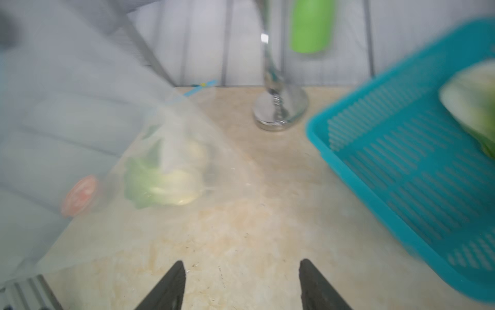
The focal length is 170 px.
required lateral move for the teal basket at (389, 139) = Right.
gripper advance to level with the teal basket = 0.251 m.
